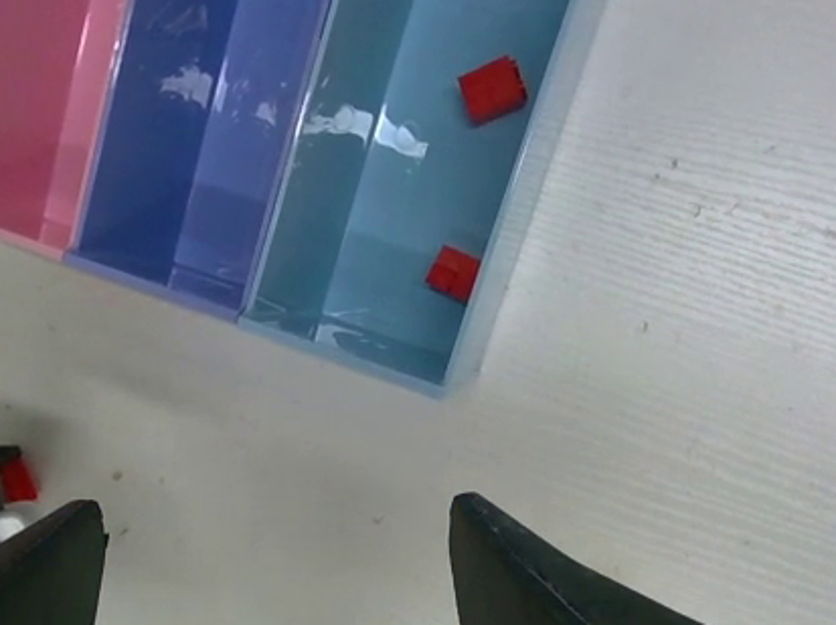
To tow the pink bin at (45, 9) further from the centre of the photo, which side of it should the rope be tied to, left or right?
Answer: left
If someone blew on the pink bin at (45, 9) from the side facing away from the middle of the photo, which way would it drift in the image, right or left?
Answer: right
